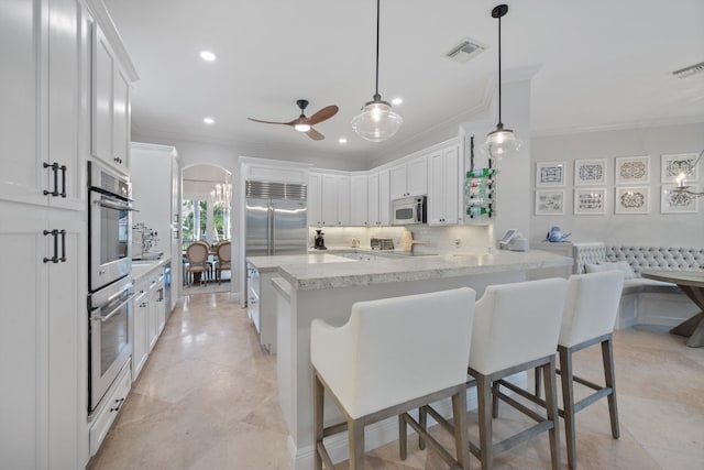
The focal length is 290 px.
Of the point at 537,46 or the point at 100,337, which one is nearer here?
the point at 100,337

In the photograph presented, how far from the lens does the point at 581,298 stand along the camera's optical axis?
62.0 inches

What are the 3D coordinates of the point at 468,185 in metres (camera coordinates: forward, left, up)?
(3.63, -1.46, 0.62)

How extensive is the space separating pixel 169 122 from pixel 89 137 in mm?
3542

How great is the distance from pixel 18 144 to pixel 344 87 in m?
3.02

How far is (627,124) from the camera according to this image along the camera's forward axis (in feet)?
14.9

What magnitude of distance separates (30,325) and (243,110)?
3653 millimetres

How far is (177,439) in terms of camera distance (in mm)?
1753

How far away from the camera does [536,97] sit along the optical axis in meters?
3.73

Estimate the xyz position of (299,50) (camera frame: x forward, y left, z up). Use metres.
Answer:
(2.74, 0.50, 1.75)

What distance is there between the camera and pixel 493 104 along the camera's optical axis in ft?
10.9

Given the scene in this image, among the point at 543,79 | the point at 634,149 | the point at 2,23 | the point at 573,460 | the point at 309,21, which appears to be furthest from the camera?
the point at 634,149

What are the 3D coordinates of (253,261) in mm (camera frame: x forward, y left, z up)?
(3068, 1047, -281)

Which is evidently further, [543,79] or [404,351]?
[543,79]

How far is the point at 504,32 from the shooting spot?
2.48m

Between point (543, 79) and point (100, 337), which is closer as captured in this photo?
point (100, 337)

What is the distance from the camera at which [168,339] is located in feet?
10.7

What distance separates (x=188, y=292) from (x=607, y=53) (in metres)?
7.10

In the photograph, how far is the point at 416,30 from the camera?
2445 mm

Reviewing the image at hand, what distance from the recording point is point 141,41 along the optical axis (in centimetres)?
260

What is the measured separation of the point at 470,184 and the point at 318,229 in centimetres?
335

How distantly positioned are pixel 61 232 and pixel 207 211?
7157 millimetres

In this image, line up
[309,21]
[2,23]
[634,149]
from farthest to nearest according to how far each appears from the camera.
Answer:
1. [634,149]
2. [309,21]
3. [2,23]
